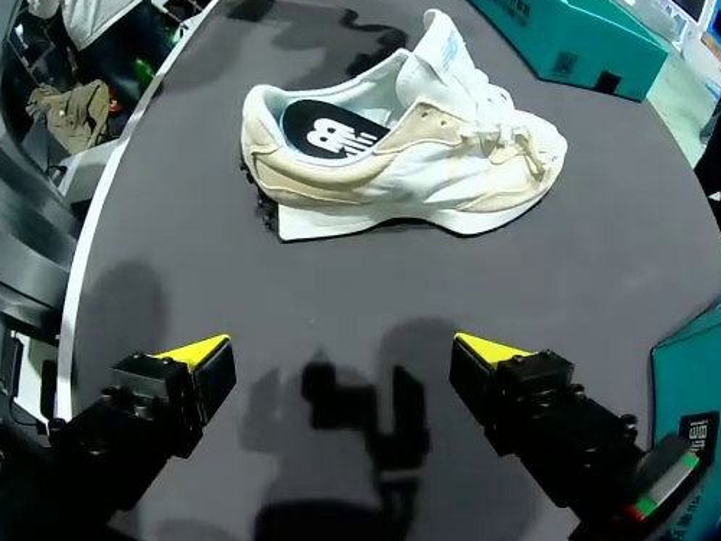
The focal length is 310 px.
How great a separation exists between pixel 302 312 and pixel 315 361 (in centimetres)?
4.0

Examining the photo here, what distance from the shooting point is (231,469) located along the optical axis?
7.45 inches

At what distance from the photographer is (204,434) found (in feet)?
0.652

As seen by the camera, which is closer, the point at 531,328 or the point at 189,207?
the point at 531,328

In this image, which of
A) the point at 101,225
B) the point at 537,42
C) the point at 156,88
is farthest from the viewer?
the point at 156,88

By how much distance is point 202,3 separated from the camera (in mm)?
1222

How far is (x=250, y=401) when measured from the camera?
8.27 inches

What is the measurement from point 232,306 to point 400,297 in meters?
0.136

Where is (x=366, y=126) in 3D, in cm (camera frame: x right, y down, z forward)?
(0.6, -11.0, 21.7)

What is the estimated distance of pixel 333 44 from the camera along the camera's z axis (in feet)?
1.212

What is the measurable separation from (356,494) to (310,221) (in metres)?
0.219

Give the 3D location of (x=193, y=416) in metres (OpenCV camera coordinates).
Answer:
(-0.048, 0.046, 0.074)

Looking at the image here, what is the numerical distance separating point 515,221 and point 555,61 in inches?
11.57

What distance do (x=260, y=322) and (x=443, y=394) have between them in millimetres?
151

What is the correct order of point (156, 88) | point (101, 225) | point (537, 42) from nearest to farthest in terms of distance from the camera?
point (101, 225)
point (537, 42)
point (156, 88)

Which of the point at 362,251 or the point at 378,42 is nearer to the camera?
the point at 362,251

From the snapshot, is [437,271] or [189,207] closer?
[437,271]

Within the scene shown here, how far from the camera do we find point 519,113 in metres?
0.198

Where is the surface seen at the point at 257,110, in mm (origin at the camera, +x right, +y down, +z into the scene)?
(-62, -95, 158)

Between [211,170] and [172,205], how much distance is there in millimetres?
57

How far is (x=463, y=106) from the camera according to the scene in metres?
0.163

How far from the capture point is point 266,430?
0.664 feet

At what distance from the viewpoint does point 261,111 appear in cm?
15.9
